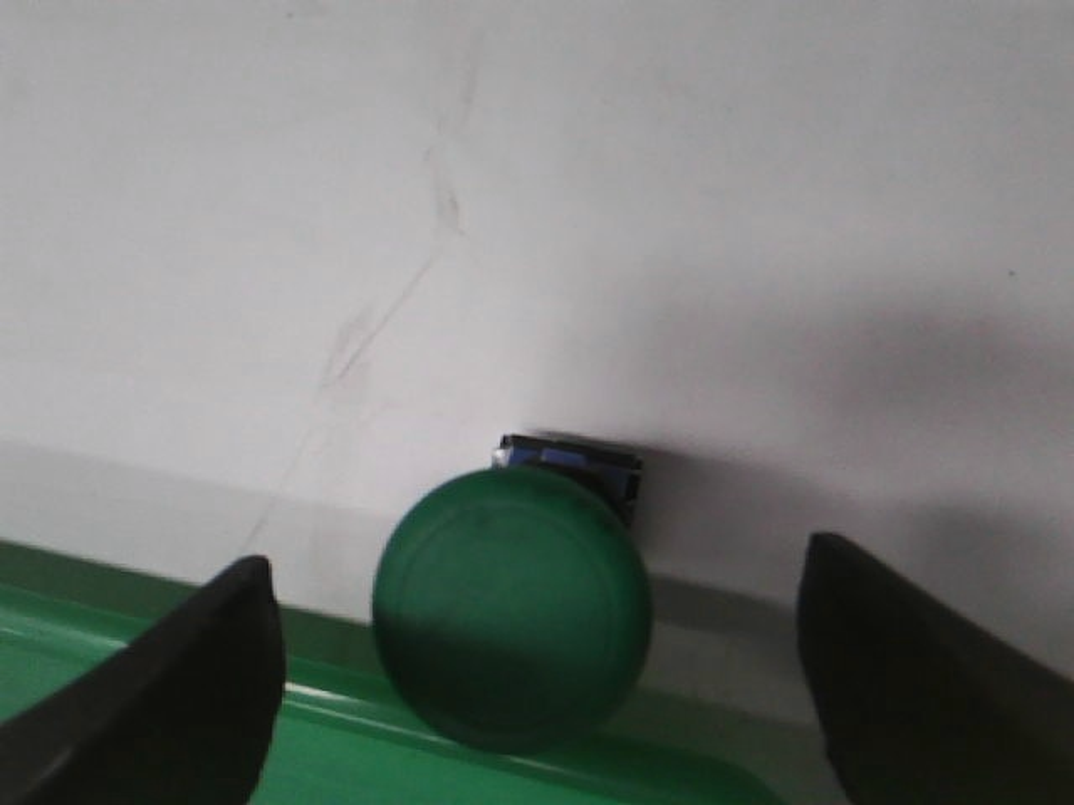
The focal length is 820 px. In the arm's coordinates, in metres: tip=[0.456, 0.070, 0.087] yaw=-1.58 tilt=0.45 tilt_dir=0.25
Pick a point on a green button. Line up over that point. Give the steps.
Green button: pixel (512, 611)
Where the gripper would land: (552, 609)
Offset right in the picture: about -0.005 m
Offset up in the picture: about 0.000 m
Picture right, in the arm's axes = (cos(yaw), sin(yaw)) = (cos(-1.58), sin(-1.58)) = (-0.009, -1.000)
Picture up, in the arm's axes = (-sin(yaw), cos(yaw)) = (1.000, -0.009)
Move = offset right * picture right + offset up * picture up = -0.005 * (-0.009, -1.000) + 0.000 * (1.000, -0.009) = (0.000, 0.005) m
Goal = tip + move = (0.456, 0.070) + (0.000, 0.005) = (0.456, 0.075) m
Distance to move = sqrt(0.000^2 + 0.005^2) = 0.005 m
Already lined up (within 0.02 m)? 0.005 < 0.02, so yes
